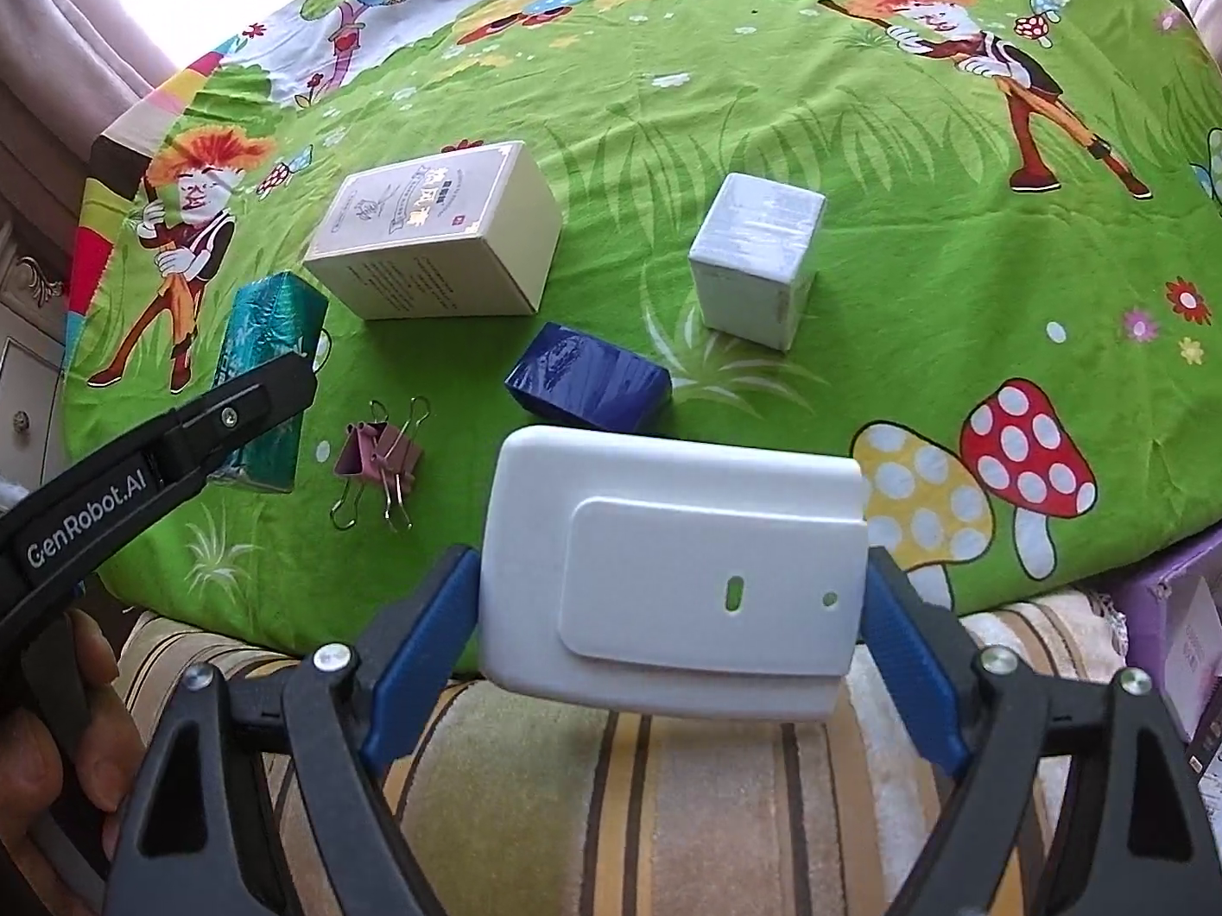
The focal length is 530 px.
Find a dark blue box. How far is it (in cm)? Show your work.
Position in the image: (587, 385)
Endpoints: (519, 358), (656, 414)
Apparent span = √((656 - 519)² + (414 - 358)²) = 148 px
Actual span ≈ 5.0 cm
Depth = focal length × actual span / apparent span = 530 × 5.0 / 148 = 17.9 cm
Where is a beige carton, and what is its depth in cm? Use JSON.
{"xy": [440, 234], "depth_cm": 16.8}
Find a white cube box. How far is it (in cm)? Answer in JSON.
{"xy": [760, 260], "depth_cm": 15.2}
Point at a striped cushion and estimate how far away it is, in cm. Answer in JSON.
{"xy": [626, 799], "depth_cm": 9.8}
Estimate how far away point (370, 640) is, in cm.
7.4
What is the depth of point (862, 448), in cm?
17.2
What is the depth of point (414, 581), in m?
0.176
